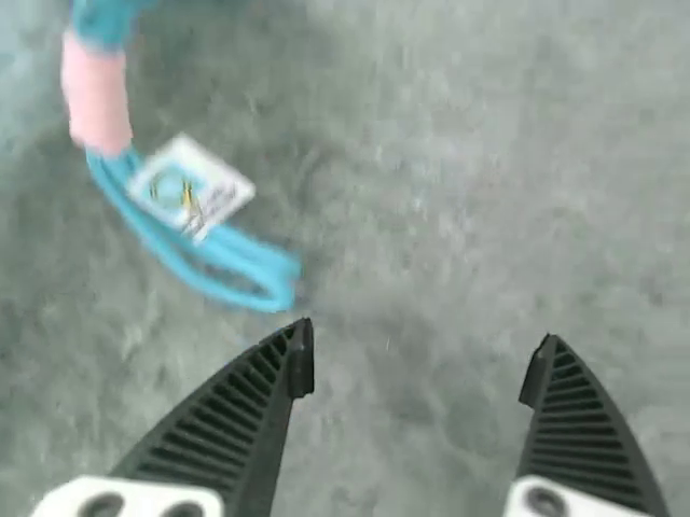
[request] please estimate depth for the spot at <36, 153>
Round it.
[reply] 21 centimeters.
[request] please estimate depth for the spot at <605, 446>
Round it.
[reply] 9 centimeters.
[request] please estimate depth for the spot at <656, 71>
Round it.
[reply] 25 centimeters.
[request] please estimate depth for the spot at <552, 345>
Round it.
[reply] 12 centimeters.
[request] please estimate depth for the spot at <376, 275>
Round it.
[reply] 21 centimeters.
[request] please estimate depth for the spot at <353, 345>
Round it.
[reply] 20 centimeters.
